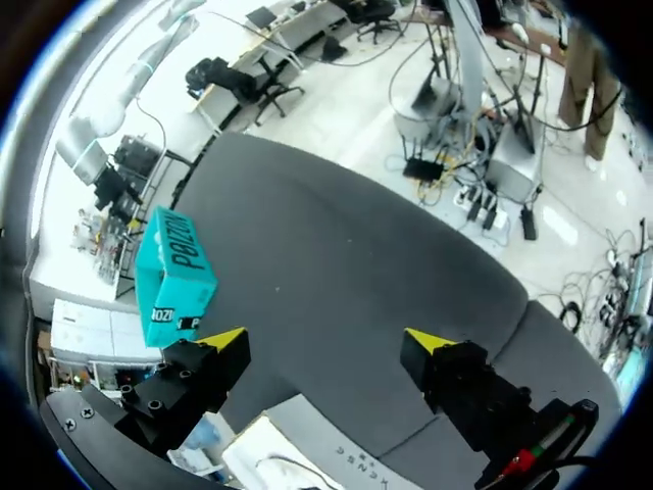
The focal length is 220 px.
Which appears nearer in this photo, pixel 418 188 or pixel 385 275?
pixel 385 275

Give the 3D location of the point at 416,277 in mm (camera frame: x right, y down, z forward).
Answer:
(134, 40, 303)

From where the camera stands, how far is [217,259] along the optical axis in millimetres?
546

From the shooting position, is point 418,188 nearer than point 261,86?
Yes

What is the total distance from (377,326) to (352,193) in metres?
0.238

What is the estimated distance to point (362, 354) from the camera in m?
0.311

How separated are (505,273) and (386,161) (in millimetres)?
1032

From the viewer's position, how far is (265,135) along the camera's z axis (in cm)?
196.7

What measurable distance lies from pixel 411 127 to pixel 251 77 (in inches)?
66.36

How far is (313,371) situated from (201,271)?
0.388m

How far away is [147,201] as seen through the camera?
2.312 m

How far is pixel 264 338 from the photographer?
0.407 metres

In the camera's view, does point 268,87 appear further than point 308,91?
No

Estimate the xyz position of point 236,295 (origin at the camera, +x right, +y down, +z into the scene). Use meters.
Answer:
(-0.218, 0.107, 0.476)

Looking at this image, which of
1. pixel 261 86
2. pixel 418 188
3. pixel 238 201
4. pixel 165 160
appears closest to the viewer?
pixel 238 201

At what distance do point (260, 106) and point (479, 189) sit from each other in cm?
249.0

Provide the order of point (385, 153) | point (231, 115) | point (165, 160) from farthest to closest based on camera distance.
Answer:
point (231, 115) → point (165, 160) → point (385, 153)

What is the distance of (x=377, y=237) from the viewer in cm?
34.8

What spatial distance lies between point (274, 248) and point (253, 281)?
90mm

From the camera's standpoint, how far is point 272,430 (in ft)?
0.785

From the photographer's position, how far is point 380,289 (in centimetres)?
32.6

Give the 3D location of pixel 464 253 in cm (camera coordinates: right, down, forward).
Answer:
(20.5, 0.5, 27.5)

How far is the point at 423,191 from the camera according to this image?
961mm
